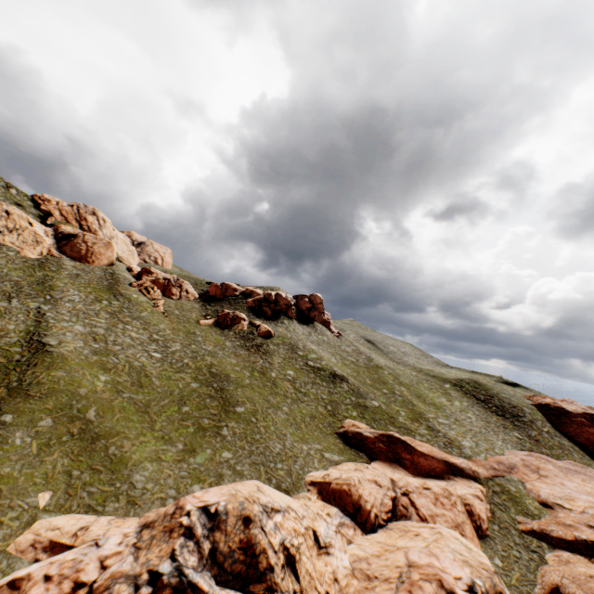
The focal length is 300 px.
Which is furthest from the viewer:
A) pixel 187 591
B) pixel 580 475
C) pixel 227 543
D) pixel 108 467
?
pixel 580 475

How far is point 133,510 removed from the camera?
852 inches

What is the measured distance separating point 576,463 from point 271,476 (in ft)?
165

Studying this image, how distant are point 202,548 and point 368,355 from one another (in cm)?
5555

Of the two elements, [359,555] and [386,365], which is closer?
[359,555]

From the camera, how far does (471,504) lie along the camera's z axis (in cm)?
3088

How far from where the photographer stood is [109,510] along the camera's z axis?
21188 mm

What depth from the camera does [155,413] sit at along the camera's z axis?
31484 mm

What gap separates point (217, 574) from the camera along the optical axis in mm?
15797

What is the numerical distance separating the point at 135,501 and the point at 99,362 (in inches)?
712

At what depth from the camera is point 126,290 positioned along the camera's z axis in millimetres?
52906

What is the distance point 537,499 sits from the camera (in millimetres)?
35875

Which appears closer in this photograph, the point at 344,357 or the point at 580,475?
the point at 580,475

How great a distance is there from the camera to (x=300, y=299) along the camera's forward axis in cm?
7600

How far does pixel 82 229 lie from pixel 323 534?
82.1 m

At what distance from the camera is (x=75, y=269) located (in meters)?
51.5

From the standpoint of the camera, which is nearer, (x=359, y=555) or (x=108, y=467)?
(x=359, y=555)

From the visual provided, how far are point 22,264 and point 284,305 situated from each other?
45305 mm

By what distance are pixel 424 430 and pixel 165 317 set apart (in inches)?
1838

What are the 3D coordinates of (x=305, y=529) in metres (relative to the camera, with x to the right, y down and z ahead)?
(0.60, 15.80, 20.19)

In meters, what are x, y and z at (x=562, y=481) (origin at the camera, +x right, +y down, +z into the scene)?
(35.84, 24.83, 40.03)

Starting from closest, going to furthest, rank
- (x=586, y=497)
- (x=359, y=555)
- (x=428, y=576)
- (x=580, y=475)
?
1. (x=428, y=576)
2. (x=359, y=555)
3. (x=586, y=497)
4. (x=580, y=475)

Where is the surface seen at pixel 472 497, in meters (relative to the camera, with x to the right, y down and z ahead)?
(19.30, 22.05, 32.59)
